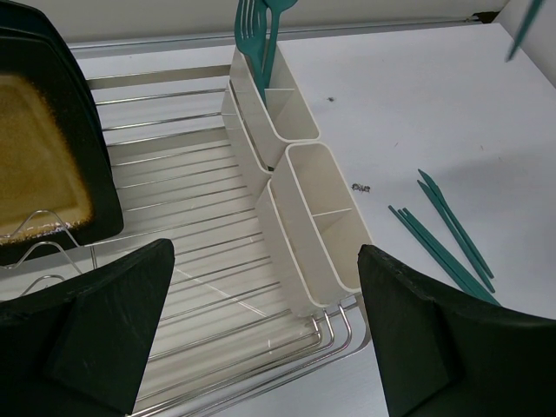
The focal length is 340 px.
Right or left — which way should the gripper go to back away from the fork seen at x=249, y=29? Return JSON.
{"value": "right"}
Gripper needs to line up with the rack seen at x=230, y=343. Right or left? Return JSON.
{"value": "left"}
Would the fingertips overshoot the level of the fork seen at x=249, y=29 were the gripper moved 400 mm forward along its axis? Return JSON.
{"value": true}
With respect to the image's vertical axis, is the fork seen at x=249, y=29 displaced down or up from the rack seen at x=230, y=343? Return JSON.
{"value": "up"}
